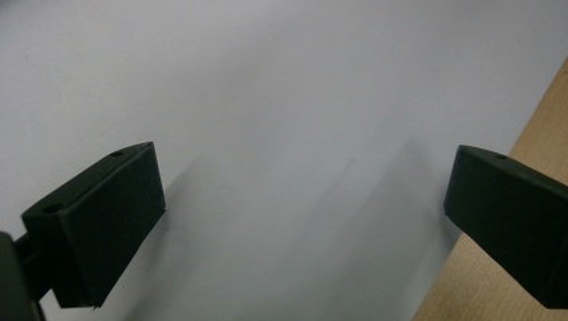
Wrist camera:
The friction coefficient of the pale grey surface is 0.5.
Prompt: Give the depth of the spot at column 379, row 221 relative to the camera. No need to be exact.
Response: 10 cm

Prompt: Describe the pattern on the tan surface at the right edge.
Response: Fine wood grain

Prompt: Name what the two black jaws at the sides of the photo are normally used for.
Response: Gripping and picking up objects

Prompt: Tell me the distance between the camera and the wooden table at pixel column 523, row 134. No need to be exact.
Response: 12 cm

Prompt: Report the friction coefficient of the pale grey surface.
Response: The friction coefficient of the pale grey surface is 0.5.

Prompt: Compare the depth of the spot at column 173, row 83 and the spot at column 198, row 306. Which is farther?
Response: the spot at column 173, row 83

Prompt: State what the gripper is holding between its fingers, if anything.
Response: The gripper is not holding anything between its fingers.

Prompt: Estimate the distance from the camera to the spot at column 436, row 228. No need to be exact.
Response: 10 cm

